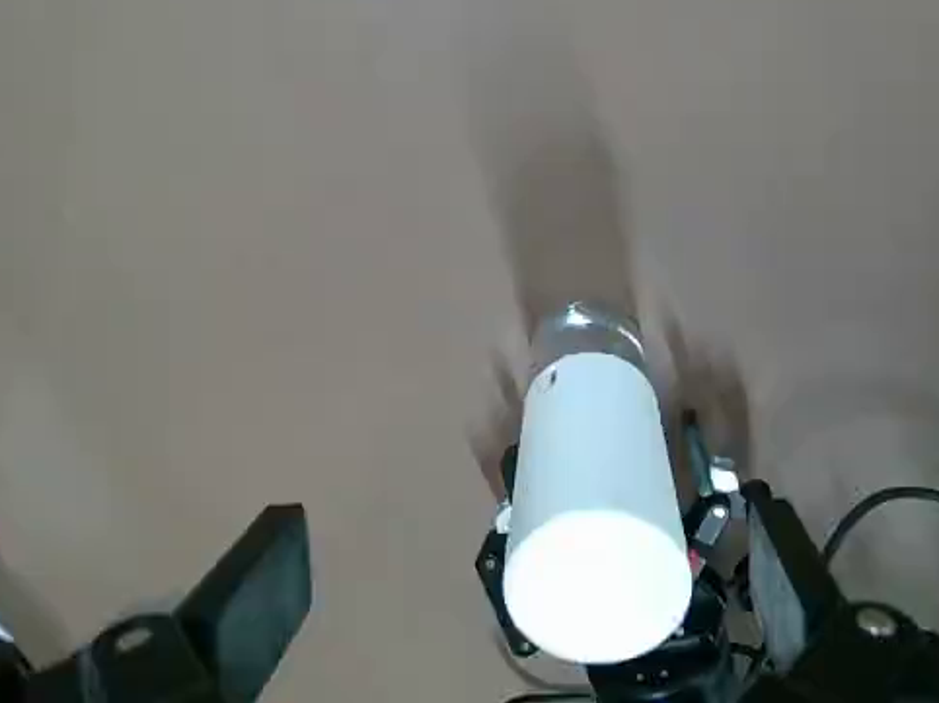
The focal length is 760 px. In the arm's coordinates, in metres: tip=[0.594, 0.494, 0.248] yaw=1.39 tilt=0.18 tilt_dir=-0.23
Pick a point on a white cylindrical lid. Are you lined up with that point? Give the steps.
White cylindrical lid: pixel (599, 569)
Going straight down, the gripper lands at: (564, 216)
Error right in the image ≈ 0.014 m
Error up in the image ≈ -0.062 m
Image right, in the arm's axes = (cos(yaw), sin(yaw)) = (cos(1.39), sin(1.39)) = (0.180, 0.984)
Image up, in the arm's axes = (-sin(yaw), cos(yaw)) = (-0.984, 0.180)
Move = error right × image right + error up × image up = 0.014 × (0.180, 0.984) + (-0.062) × (-0.984, 0.180) = (0.064, 0.003) m
Goal = tip + move = (0.594, 0.494) + (0.064, 0.003) = (0.658, 0.497) m
Distance to move = √(0.064² + 0.003²) = 0.064 m
Lined up (within 0.02 m)? 0.064 ≥ 0.02, so no
